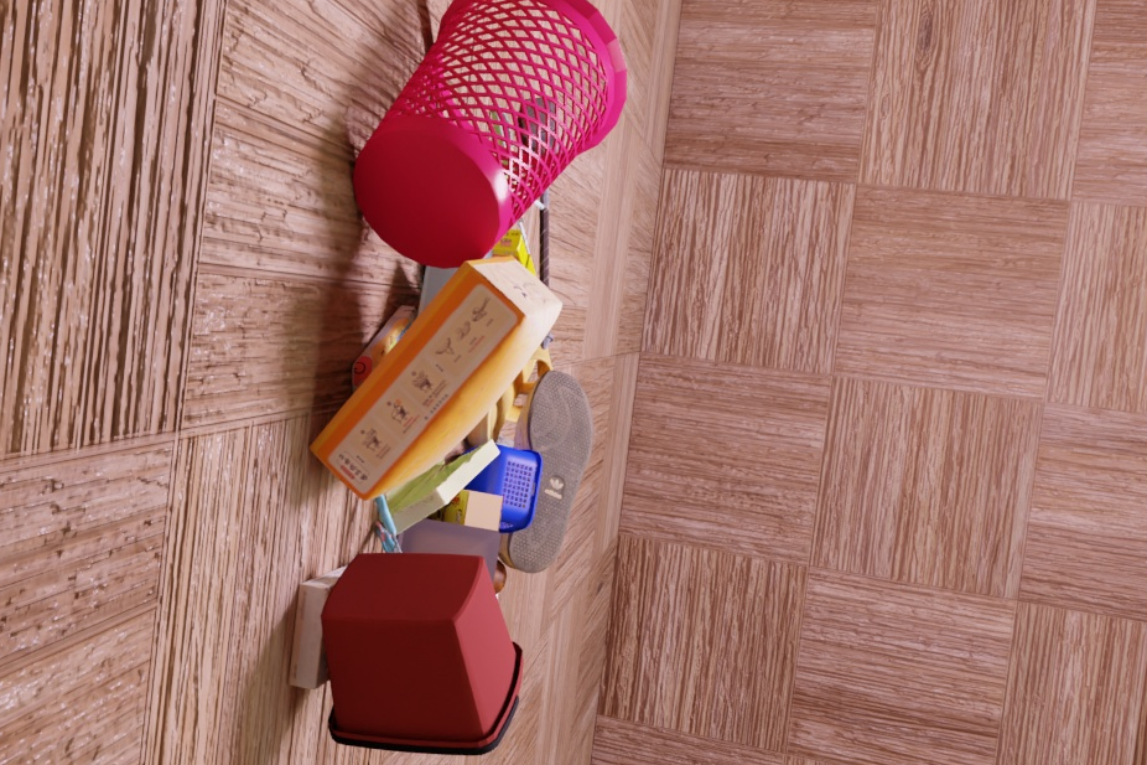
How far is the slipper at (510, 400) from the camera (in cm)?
142.8
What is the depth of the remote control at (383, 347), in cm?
99.4
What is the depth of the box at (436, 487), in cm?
113.2
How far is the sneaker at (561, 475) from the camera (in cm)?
136.3
